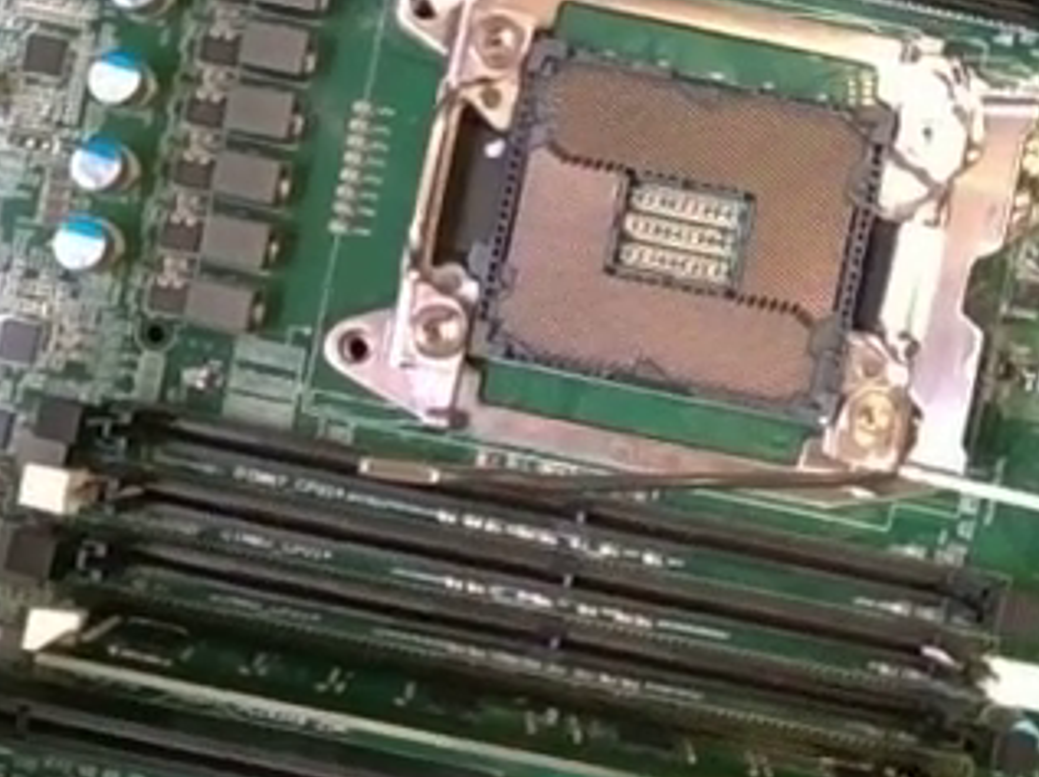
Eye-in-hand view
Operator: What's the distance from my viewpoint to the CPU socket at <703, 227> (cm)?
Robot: 20.8 centimetres.
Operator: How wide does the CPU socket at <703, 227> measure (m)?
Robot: 0.059 metres.
